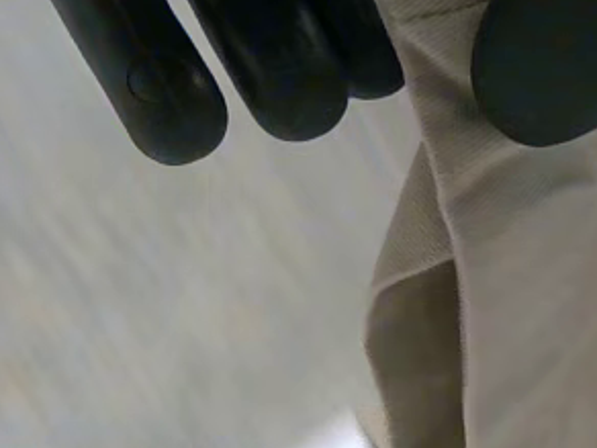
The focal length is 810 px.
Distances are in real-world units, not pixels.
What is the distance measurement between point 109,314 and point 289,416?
0.485 feet

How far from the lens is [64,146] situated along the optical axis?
566 mm

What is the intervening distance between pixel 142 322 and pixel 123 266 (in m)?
0.040

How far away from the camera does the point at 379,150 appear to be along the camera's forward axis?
61.4cm

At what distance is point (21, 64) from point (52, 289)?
6.05 inches

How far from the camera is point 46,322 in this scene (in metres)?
0.566

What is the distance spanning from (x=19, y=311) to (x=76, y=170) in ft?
0.328

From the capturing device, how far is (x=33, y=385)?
566 millimetres

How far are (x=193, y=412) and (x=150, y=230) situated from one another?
0.430 ft

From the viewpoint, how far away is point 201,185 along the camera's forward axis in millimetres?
586

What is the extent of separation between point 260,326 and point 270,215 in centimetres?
8.0

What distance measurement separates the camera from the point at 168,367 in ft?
1.914

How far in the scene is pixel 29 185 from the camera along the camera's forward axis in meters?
0.562

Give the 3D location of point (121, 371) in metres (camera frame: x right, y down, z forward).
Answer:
(-0.119, 0.099, 0.577)

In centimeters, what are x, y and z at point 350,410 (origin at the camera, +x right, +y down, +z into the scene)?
(4.0, 13.8, 61.2)

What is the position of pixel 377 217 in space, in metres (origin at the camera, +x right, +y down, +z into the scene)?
(0.061, -0.005, 0.614)

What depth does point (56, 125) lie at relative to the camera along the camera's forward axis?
1.854 ft

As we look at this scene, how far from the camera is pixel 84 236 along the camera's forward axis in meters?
0.570
